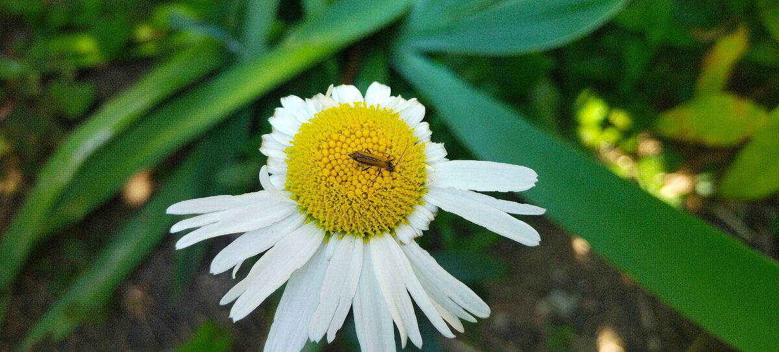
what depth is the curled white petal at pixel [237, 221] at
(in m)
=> Approx. 0.078 meters.
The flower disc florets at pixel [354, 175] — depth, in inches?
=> Approx. 3.1 inches.
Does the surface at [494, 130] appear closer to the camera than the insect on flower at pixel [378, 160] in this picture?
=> No.
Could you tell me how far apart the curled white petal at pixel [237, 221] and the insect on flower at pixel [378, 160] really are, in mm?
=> Approx. 26 millimeters.
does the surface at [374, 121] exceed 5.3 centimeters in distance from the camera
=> Yes.
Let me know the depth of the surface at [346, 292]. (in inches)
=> Approx. 3.1 inches.
